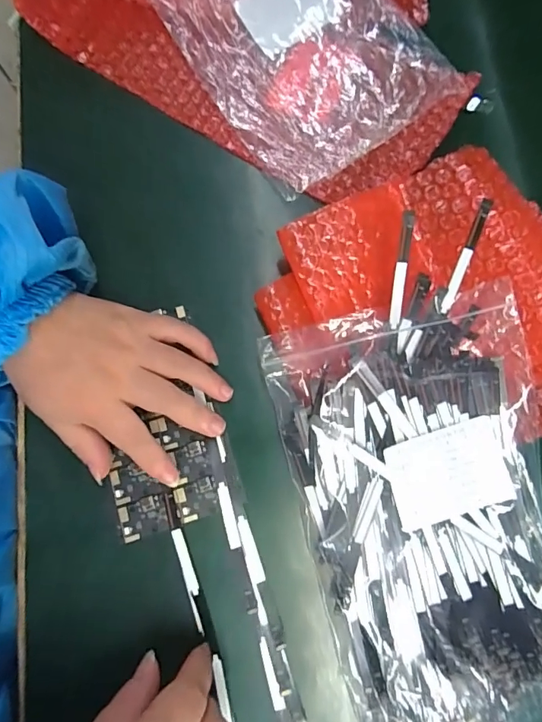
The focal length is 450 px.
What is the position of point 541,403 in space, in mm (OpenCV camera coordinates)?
(170, 27, 279)

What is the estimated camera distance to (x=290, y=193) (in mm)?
312

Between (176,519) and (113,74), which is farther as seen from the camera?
(113,74)

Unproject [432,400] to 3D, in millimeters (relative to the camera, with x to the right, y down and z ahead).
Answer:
(96, 23, 266)

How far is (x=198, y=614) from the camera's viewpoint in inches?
10.43

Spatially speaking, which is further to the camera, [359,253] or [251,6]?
[251,6]

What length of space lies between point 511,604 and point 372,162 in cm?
29.3

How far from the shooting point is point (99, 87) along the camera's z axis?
0.339 m

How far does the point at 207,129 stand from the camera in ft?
1.067

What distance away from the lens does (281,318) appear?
279 millimetres

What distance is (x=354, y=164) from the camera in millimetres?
313

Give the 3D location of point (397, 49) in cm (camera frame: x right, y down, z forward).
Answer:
(9.2, -22.5, 31.9)

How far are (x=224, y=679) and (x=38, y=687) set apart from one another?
0.382ft

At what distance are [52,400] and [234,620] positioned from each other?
0.539ft

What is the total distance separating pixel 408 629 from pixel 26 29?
48.4 centimetres

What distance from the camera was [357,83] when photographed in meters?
0.319

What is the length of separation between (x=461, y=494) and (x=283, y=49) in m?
0.334

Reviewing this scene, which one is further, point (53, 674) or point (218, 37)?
point (218, 37)

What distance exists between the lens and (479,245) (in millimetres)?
275

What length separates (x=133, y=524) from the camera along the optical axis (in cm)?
27.4

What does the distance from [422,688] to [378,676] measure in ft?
0.077
